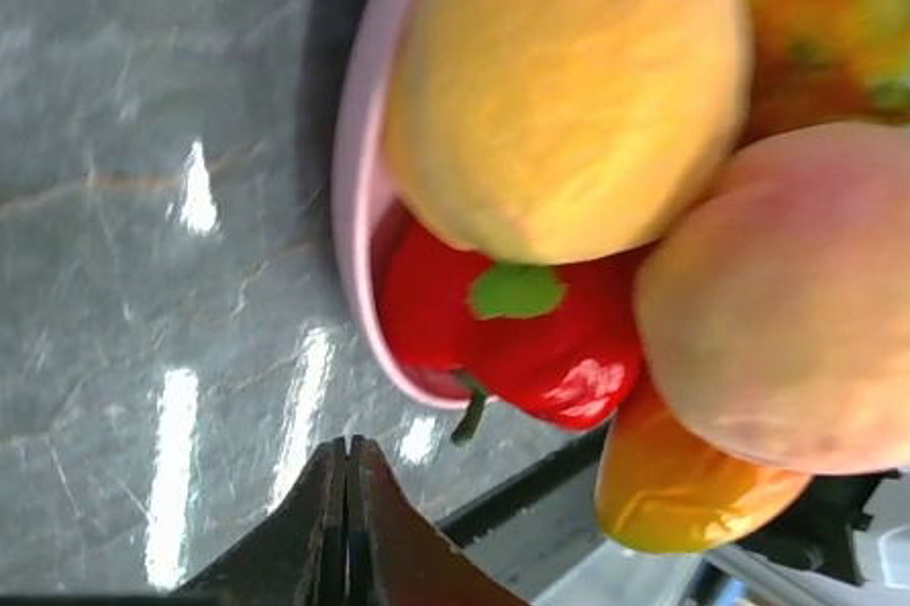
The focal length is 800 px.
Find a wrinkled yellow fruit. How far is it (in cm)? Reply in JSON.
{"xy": [572, 72], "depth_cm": 14.0}
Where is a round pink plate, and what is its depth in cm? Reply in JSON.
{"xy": [368, 190], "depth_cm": 17.4}
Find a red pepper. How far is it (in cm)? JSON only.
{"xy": [539, 337], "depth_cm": 19.9}
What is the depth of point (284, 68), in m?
0.178
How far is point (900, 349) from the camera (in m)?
0.141
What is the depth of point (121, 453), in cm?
20.1
